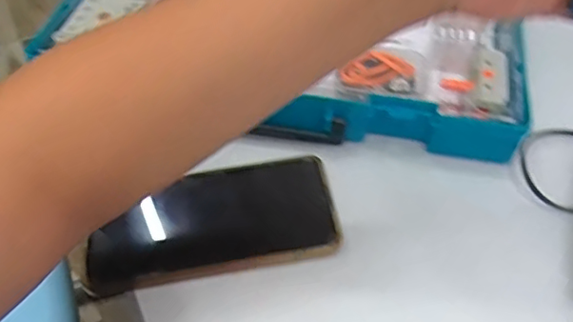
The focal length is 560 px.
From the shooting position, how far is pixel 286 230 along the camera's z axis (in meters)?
0.357

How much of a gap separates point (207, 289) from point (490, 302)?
0.558 ft

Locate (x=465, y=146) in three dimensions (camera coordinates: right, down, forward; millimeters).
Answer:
(123, -10, 387)

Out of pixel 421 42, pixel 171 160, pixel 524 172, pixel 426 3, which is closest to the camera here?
pixel 426 3

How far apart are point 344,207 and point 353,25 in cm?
14.6

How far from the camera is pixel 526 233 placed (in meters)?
0.357

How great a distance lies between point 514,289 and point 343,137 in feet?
0.483

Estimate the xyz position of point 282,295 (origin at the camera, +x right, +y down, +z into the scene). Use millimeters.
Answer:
(-3, 81, 337)

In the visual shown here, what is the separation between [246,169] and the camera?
1.257ft

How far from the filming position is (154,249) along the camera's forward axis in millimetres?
351

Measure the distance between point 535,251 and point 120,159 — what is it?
0.836 feet

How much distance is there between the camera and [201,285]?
1.113 ft

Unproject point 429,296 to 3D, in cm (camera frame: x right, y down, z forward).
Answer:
(8.6, 8.2, 33.9)

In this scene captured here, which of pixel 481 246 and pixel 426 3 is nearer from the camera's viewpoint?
pixel 426 3

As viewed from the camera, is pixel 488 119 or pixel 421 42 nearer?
pixel 488 119

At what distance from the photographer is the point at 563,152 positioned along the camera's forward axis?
0.384 m

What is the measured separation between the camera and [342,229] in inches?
14.07

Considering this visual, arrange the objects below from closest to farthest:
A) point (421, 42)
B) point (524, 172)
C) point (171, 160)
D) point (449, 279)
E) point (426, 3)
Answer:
point (426, 3), point (171, 160), point (449, 279), point (524, 172), point (421, 42)

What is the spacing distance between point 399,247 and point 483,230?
0.056m

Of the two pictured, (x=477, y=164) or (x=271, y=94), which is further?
(x=477, y=164)

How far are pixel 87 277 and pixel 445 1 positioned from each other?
0.255 metres

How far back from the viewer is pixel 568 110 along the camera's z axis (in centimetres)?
42.5

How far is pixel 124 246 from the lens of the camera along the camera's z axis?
348 millimetres
